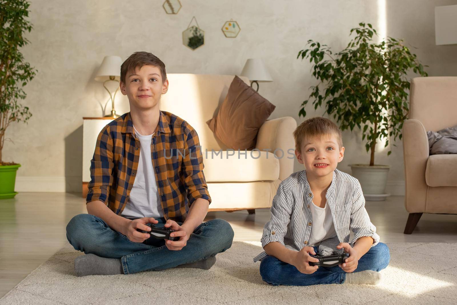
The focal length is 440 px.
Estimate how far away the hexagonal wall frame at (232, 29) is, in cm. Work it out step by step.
Endpoints: (221, 29), (240, 29)
Physical span ≈ 17.3 cm
Apparent span = 240 − 221 = 19 px
Distance = focal length × physical span ÷ apparent span = 440 × 17.3 ÷ 19 = 400.6 cm
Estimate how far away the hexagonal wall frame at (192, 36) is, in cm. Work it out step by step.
Endpoints: (193, 25), (193, 50)
Physical span ≈ 21.8 cm
Apparent span = 50 − 25 = 25 px
Distance = focal length × physical span ÷ apparent span = 440 × 21.8 ÷ 25 = 383.7 cm
